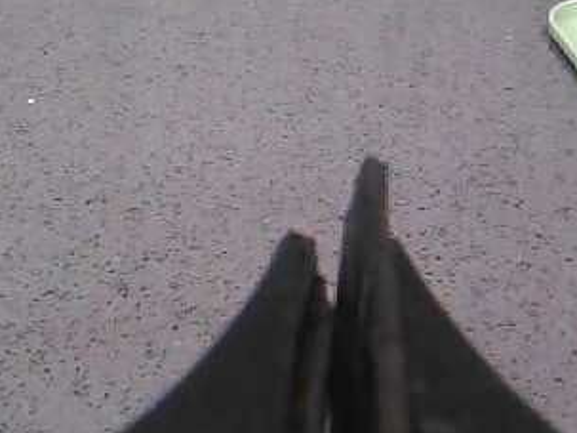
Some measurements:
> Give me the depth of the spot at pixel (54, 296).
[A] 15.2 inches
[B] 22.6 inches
[A] 15.2 inches
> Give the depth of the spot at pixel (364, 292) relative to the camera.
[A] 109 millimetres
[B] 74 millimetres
[A] 109 millimetres
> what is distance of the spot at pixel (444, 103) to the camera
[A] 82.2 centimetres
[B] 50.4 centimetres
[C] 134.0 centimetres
[B] 50.4 centimetres
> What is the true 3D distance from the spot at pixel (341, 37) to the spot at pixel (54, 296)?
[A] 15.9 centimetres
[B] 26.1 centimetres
[B] 26.1 centimetres
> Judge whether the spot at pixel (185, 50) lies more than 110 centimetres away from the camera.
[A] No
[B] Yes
[A] No
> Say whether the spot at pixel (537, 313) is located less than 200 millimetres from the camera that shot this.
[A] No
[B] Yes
[A] No
